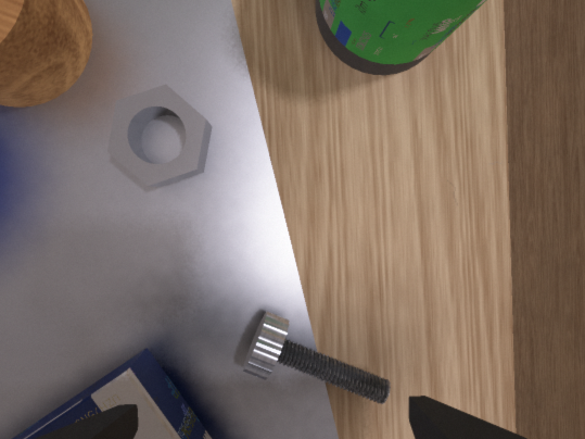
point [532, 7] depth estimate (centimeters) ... 56.4
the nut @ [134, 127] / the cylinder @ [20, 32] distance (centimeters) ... 4.5
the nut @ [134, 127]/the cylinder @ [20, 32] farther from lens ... nut
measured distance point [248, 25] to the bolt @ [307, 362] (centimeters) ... 13.4
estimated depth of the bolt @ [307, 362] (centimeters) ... 16.9
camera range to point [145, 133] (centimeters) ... 17.9
